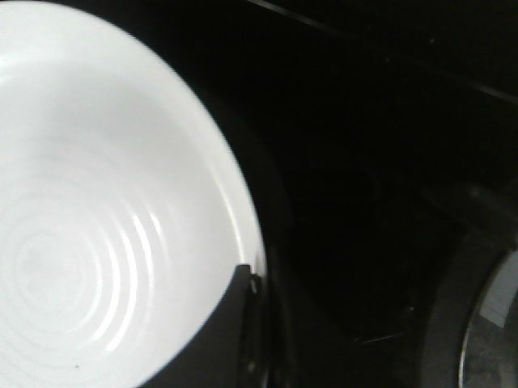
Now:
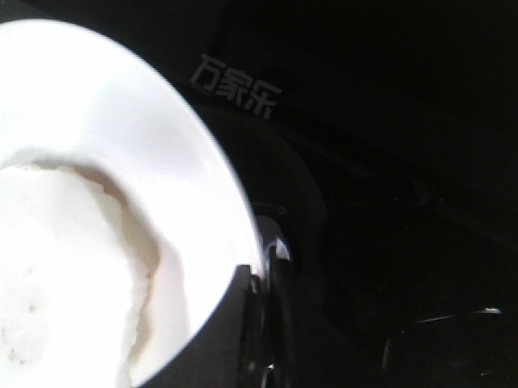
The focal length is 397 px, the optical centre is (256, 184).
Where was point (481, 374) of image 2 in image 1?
out of view
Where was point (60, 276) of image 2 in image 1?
out of view
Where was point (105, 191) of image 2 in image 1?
out of view
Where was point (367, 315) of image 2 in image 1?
out of view
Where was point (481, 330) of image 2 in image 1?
out of view
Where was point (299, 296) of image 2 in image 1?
on the gripper
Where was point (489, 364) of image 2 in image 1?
out of view
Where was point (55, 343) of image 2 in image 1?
out of view
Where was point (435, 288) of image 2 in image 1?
out of view
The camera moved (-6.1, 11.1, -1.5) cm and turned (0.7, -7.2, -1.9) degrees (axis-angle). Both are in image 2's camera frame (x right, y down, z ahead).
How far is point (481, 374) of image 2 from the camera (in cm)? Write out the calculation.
Same point in image 1: out of view, so can't triangulate
Depth by eye ≈ 15.4 cm
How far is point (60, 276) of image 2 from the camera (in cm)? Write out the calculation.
Same point in image 1: out of view, so can't triangulate
Depth by eye ≈ 16.0 cm
